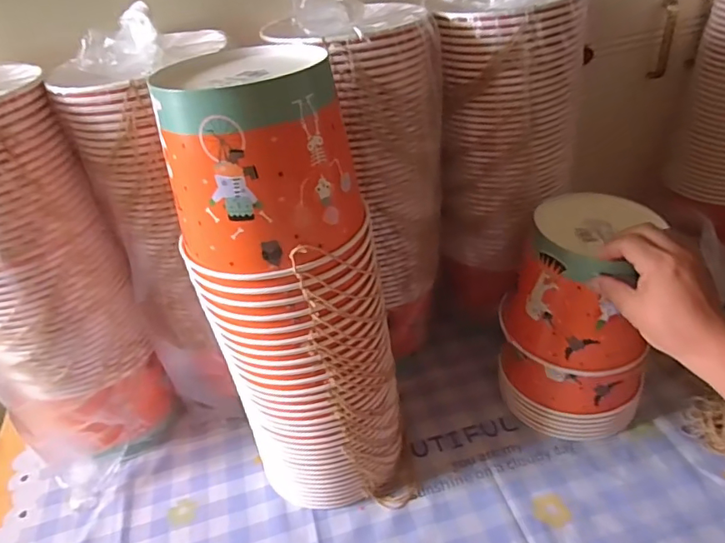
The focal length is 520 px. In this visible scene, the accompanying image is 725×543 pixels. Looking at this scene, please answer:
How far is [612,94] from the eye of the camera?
0.770 m

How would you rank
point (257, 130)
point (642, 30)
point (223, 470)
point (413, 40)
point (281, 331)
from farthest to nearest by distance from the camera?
1. point (642, 30)
2. point (223, 470)
3. point (413, 40)
4. point (281, 331)
5. point (257, 130)

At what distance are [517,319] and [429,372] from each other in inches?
7.48

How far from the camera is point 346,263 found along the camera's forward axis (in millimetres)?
411

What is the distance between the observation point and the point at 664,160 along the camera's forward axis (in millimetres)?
768

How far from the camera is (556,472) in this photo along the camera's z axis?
0.574m

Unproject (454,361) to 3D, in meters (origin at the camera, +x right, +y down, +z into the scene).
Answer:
(0.130, 0.128, 0.729)

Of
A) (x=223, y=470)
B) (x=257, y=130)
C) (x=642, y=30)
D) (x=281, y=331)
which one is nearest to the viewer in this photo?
(x=257, y=130)

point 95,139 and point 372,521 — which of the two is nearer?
point 95,139

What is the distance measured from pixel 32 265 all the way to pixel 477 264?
488 millimetres

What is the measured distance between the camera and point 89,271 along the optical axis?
51.9cm

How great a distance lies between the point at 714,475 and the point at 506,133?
1.399ft

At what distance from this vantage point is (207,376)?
63.9cm

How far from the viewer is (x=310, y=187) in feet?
1.224

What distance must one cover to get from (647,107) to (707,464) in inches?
19.39

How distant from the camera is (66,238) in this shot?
491mm

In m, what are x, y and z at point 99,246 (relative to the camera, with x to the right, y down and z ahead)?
(-0.267, -0.026, 0.524)

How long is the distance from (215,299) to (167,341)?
19.8 centimetres

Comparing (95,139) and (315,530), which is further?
(315,530)

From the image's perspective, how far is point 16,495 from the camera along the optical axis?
0.631 m

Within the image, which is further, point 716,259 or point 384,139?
point 716,259

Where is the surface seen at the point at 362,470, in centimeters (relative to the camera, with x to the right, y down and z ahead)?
(0.0, 20.7, 53.8)

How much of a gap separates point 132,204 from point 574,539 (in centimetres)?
54.1
